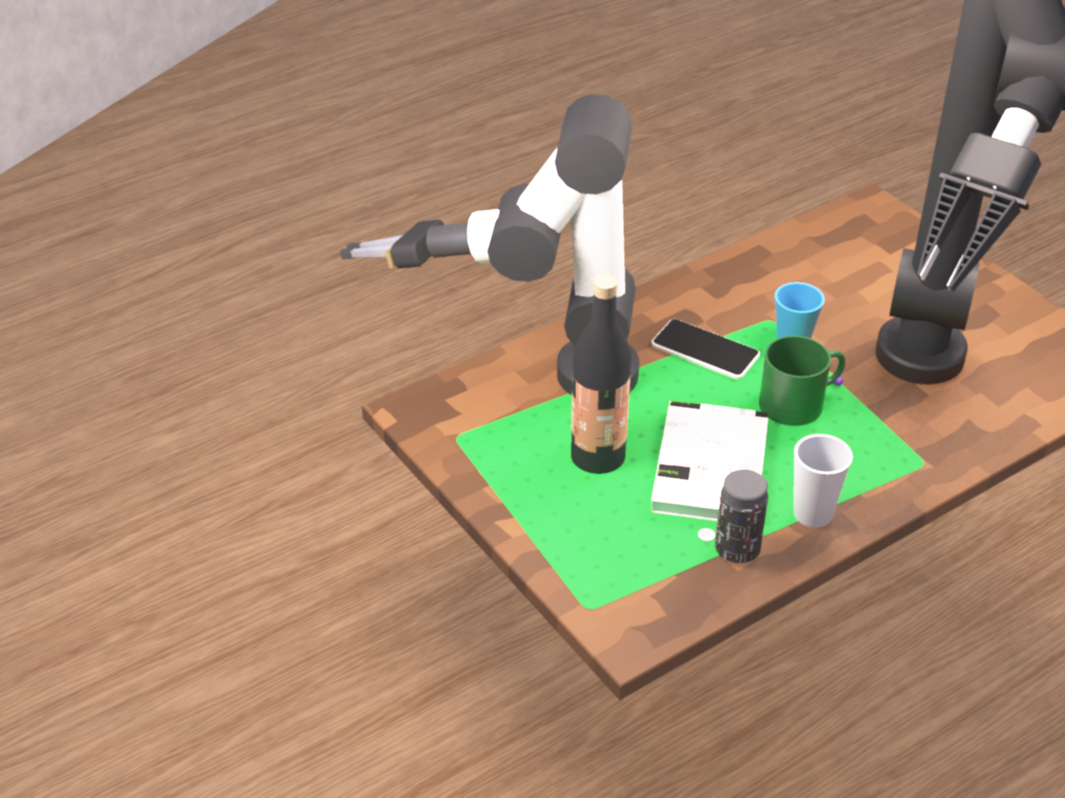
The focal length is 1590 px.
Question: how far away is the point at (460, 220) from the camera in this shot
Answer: 3.81 meters

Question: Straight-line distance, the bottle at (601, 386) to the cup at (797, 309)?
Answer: 0.46 meters

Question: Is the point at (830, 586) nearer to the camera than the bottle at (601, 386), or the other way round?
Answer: the bottle at (601, 386)

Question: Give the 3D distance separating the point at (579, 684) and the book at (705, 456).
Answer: 0.75 meters

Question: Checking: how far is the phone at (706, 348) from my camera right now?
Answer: 2.36 meters

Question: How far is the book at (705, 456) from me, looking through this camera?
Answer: 2.16 meters

